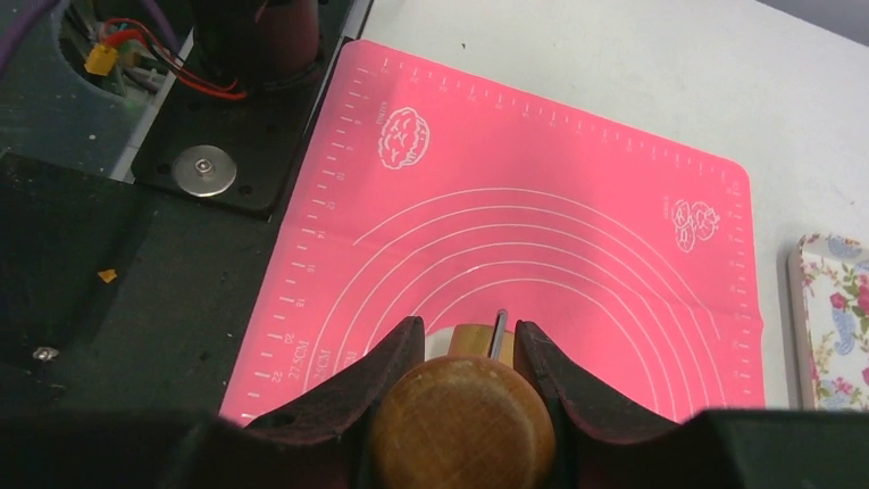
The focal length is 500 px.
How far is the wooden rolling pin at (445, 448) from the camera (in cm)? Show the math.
Physical size ≈ 2.9 cm
Opposite edges: (374, 481), (544, 404)
Size in the image = √((544 - 374)² + (481 - 404)²) = 187 px
Distance = focal length · physical size / size in the image = 500 · 2.9 / 187 = 7.8 cm
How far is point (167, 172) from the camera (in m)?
0.248
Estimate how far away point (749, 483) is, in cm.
3.2
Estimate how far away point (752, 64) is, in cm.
41.9
